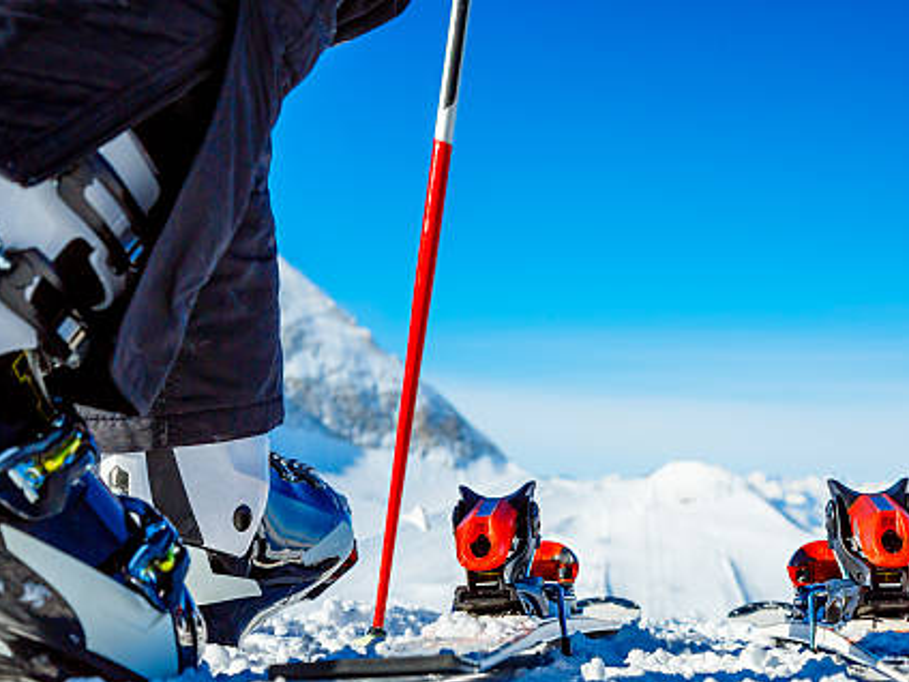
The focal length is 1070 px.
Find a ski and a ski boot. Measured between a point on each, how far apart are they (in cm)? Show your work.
Ski: pixel (892, 608), depth ≈ 138.8 cm
Ski boot: pixel (245, 526), depth ≈ 114.4 cm
Gap across the image ≈ 76.9 cm
Depth gap = 138.8 - 114.4 = 24.4 cm
Distance = sqrt(gap across the image^2 + depth gap^2) = sqrt(76.9^2 + 24.4^2) = 80.7 cm
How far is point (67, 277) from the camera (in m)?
0.820
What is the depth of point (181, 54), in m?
0.838
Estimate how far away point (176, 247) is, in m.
0.869
